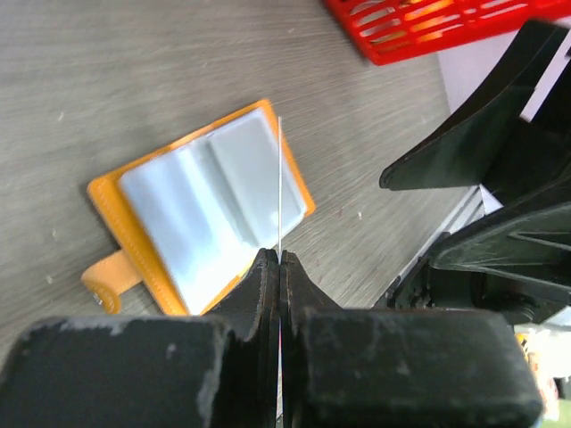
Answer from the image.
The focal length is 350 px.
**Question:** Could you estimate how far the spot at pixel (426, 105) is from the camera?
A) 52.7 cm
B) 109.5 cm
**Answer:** A

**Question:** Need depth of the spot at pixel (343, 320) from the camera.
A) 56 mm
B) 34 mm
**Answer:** B

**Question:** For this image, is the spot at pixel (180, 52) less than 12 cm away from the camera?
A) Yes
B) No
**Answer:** B

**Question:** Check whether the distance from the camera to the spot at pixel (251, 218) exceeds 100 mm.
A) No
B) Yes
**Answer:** B

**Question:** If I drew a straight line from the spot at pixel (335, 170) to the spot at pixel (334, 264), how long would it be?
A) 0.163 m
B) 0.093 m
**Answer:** B

